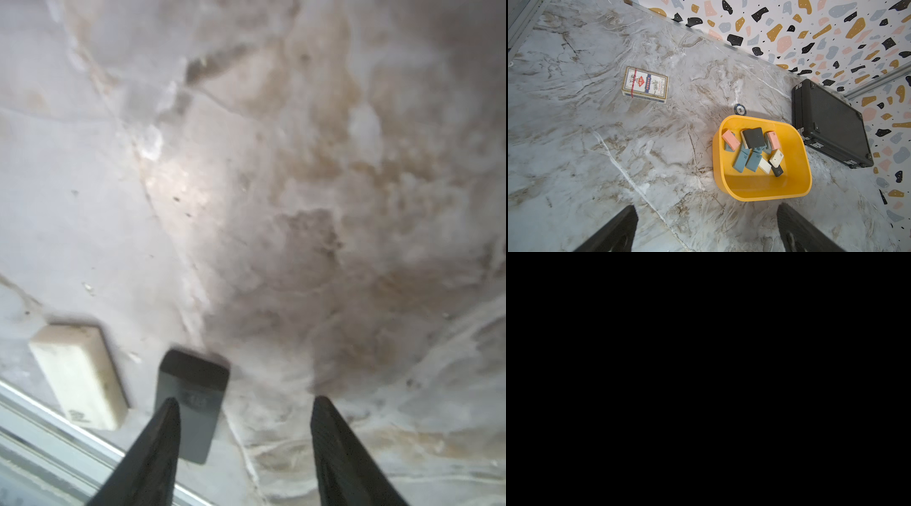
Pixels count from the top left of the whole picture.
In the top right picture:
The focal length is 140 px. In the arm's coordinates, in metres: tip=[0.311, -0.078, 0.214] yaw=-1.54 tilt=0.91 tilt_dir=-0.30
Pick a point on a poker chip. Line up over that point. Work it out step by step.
Poker chip: at (740, 109)
Going straight down, the gripper lands at: (666, 198)
Offset right in the image ≈ 0.183 m
Offset up in the image ≈ 0.215 m
Image right, in the arm's axes = (cos(yaw), sin(yaw)) = (cos(-1.54), sin(-1.54)) = (0.031, -1.000)
Image up, in the arm's axes = (-sin(yaw), cos(yaw)) = (1.000, 0.031)
Move = offset right · image right + offset up · image up = 0.183 · (0.031, -1.000) + 0.215 · (1.000, 0.031) = (0.221, -0.176) m
New position = tip + move = (0.311, -0.078) + (0.221, -0.176) = (0.532, -0.254) m
Length of the move = √(0.221² + (-0.176)²) = 0.283 m
Lined up before moving (within 0.02 m)? 0.283 ≥ 0.02, so no
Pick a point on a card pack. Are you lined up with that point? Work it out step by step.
Card pack: at (645, 85)
Going straight down, the gripper lands at: (666, 198)
Offset right in the image ≈ -0.067 m
Offset up in the image ≈ 0.212 m
Image right, in the arm's axes = (cos(yaw), sin(yaw)) = (cos(-1.54), sin(-1.54)) = (0.031, -1.000)
Image up, in the arm's axes = (-sin(yaw), cos(yaw)) = (1.000, 0.031)
Move = offset right · image right + offset up · image up = -0.067 · (0.031, -1.000) + 0.212 · (1.000, 0.031) = (0.210, 0.074) m
New position = tip + move = (0.311, -0.078) + (0.210, 0.074) = (0.521, -0.004) m
Length of the move = √(0.210² + 0.074²) = 0.223 m
Lined up (within 0.02 m)? 0.223 ≥ 0.02, so no
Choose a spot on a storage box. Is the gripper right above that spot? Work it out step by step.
Storage box: at (758, 185)
Going straight down, the gripper lands at: (666, 198)
Offset right in the image ≈ 0.219 m
Offset up in the image ≈ 0.023 m
Image right, in the arm's axes = (cos(yaw), sin(yaw)) = (cos(-1.54), sin(-1.54)) = (0.031, -1.000)
Image up, in the arm's axes = (-sin(yaw), cos(yaw)) = (1.000, 0.031)
Move = offset right · image right + offset up · image up = 0.219 · (0.031, -1.000) + 0.023 · (1.000, 0.031) = (0.030, -0.218) m
New position = tip + move = (0.311, -0.078) + (0.030, -0.218) = (0.341, -0.296) m
Length of the move = √(0.030² + (-0.218)²) = 0.220 m
Lined up (within 0.02 m)? 0.220 ≥ 0.02, so no
